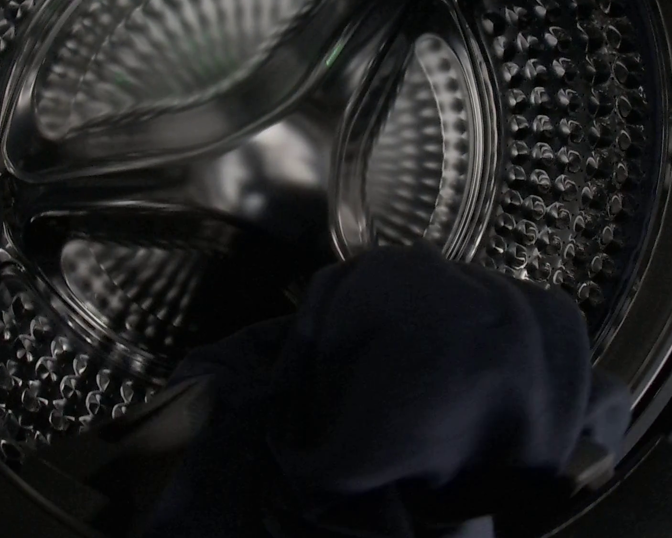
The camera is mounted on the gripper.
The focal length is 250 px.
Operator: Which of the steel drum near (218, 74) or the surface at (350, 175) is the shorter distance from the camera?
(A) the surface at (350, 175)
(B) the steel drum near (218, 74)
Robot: B
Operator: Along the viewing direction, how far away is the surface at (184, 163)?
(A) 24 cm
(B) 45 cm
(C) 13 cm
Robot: C
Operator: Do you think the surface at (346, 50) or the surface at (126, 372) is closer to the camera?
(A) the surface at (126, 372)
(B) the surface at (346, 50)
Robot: B
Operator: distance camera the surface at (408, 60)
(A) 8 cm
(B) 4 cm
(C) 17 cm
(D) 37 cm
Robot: C
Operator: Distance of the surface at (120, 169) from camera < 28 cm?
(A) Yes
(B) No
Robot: A
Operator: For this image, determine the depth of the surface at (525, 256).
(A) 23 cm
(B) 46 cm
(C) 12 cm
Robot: A
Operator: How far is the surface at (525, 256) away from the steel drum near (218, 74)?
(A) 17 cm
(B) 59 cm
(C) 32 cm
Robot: C
